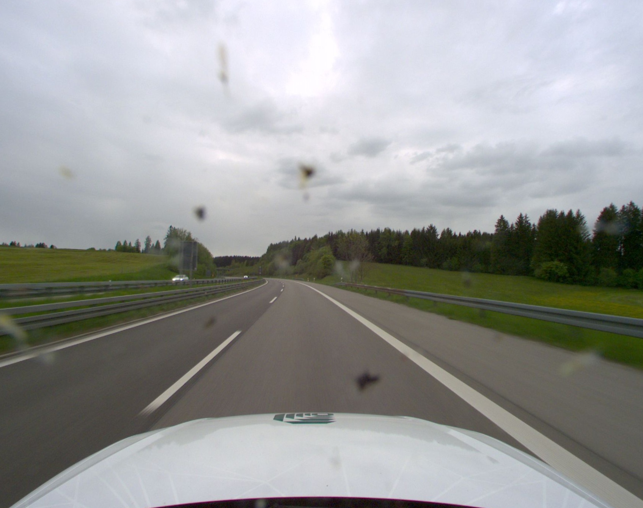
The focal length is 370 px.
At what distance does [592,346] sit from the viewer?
7.24 m

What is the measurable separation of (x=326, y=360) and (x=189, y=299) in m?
15.6

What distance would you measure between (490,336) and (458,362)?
3353 millimetres

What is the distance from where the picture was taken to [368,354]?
275 inches

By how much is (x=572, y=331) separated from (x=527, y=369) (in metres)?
2.89

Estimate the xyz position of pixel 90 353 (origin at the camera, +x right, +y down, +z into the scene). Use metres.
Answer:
(-4.88, 2.07, 7.37)

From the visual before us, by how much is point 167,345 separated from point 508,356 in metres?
7.09

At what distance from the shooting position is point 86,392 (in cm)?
479

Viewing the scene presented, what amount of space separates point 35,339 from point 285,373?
6525 millimetres

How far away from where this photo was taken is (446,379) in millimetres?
5289

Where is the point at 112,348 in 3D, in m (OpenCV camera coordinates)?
(-4.67, 2.08, 7.83)

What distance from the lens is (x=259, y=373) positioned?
5764 mm

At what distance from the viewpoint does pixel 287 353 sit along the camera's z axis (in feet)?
23.5

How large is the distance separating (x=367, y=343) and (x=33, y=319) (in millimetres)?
7895

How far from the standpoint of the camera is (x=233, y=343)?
27.6 ft

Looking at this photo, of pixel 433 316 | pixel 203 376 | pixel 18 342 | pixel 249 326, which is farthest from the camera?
pixel 433 316

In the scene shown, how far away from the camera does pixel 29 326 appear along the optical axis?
8.17m

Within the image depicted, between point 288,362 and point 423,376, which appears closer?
point 423,376

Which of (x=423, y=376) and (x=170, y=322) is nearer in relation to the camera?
(x=423, y=376)

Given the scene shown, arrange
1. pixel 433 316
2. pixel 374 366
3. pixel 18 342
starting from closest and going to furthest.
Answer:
pixel 374 366 → pixel 18 342 → pixel 433 316

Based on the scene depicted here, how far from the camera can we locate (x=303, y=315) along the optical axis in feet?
47.2

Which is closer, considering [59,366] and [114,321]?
[59,366]

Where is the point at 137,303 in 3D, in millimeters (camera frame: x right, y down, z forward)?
(-7267, 1927, 13992)
